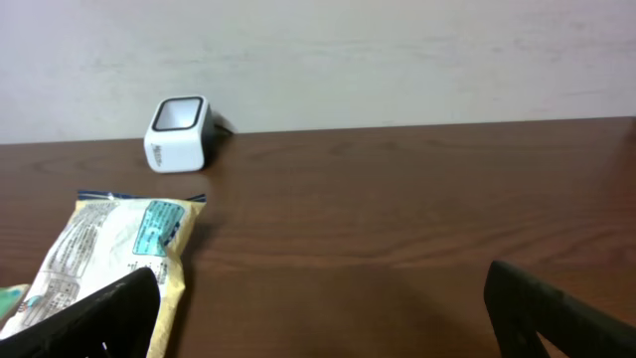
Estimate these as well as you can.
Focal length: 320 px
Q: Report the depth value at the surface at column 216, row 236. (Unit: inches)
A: roughly 14.6 inches
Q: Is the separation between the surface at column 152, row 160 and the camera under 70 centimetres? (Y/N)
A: Y
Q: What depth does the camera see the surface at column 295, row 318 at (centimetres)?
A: roughly 27.1 centimetres
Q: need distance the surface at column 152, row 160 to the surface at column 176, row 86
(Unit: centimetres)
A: roughly 16.5 centimetres
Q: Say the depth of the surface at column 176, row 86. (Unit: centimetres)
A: roughly 58.0 centimetres
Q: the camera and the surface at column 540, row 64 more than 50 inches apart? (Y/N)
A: N
